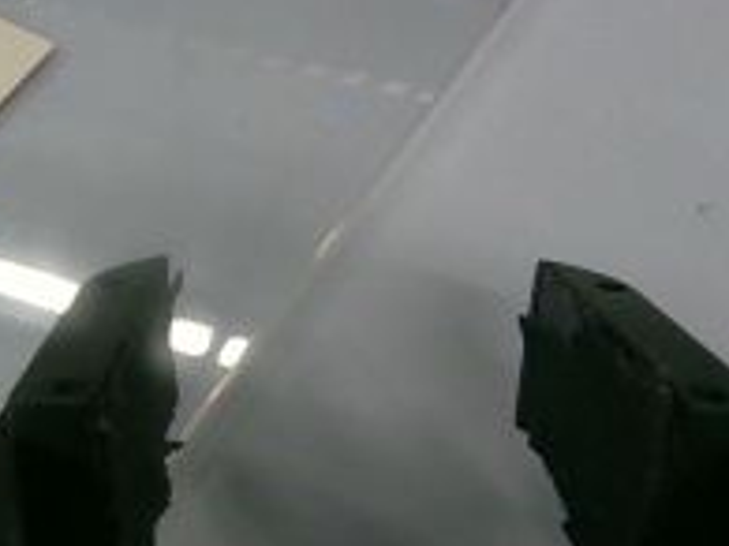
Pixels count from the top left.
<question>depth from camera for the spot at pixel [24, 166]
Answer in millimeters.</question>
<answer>About 140 mm</answer>
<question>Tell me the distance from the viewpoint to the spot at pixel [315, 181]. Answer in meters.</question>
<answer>About 0.145 m</answer>
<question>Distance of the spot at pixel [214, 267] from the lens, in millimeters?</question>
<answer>About 134 mm</answer>
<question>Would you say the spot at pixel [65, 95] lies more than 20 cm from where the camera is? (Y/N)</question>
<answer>N</answer>
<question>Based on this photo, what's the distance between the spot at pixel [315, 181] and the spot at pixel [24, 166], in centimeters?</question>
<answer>About 5.2 cm</answer>
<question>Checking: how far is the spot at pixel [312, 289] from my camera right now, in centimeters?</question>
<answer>About 13.4 cm</answer>
